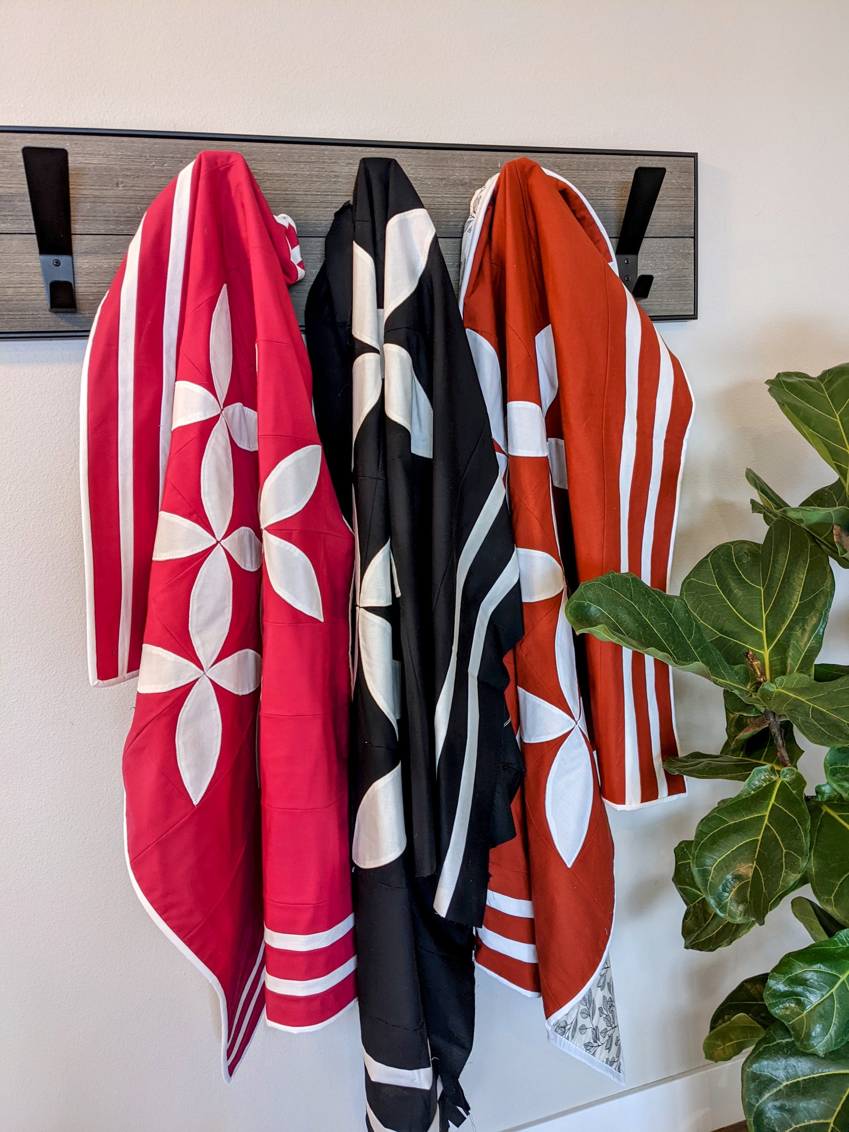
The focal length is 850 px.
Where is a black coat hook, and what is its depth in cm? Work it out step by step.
Location: (52, 222)
Opposite edges: (42, 146), (63, 311)
Size in the image = sqrt((63 - 42)**2 + (311 - 146)**2) = 166 px
Physical size ~ 16.2 cm
Depth = focal length * physical size / size in the image = 850 * 16.2 / 166 = 83.0 cm
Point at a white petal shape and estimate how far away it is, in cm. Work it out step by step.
Location: (569, 796)
Opposite edges: (567, 865), (574, 728)
Size in the image = sqrt((574 - 567)**2 + (865 - 728)**2) = 137 px
Physical size ~ 14.1 cm
Depth = focal length * physical size / size in the image = 850 * 14.1 / 137 = 87.5 cm
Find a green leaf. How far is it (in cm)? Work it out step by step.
Location: (650, 626)
Opposite edges: (577, 588), (754, 683)
Size in the image = sqrt((754 - 577)**2 + (683 - 588)**2) = 201 px
Physical size ~ 19.3 cm
Depth = focal length * physical size / size in the image = 850 * 19.3 / 201 = 81.6 cm
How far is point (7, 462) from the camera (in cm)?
89.0
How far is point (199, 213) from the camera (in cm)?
79.4
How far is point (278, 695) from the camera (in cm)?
78.5
